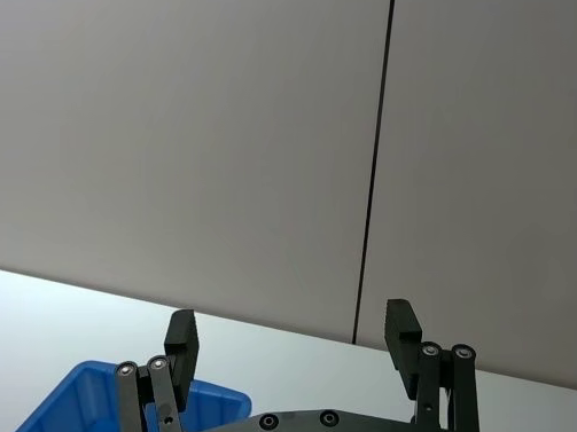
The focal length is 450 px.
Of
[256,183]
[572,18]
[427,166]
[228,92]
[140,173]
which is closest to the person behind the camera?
[572,18]

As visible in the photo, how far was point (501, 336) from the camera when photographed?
52.0 cm

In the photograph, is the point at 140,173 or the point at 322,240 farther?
the point at 140,173

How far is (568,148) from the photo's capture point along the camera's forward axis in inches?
16.67

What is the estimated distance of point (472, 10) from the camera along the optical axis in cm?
40.4

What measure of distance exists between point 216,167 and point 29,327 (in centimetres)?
32.6

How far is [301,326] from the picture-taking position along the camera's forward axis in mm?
599

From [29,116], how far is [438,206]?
0.53 metres

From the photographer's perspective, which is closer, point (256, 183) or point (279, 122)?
point (279, 122)

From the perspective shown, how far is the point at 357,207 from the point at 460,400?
0.38 m

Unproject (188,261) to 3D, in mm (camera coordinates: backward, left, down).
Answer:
(-612, 135, 62)

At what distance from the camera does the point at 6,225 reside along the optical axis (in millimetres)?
677

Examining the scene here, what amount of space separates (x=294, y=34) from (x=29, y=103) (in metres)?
0.37

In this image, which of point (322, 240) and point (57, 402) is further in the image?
point (322, 240)

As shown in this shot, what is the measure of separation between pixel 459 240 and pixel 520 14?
0.23 metres

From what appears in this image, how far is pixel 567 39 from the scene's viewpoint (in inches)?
15.38

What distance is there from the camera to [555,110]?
414 mm

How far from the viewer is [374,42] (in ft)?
1.44

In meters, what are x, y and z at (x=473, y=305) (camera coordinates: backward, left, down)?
(-0.515, -0.208, 0.101)

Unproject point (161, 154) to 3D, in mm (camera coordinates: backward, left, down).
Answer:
(-558, 159, -77)

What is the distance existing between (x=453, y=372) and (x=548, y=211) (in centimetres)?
37.0

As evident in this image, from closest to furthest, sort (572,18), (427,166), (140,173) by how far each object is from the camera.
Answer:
1. (572,18)
2. (427,166)
3. (140,173)

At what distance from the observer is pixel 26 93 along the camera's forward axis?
576 millimetres
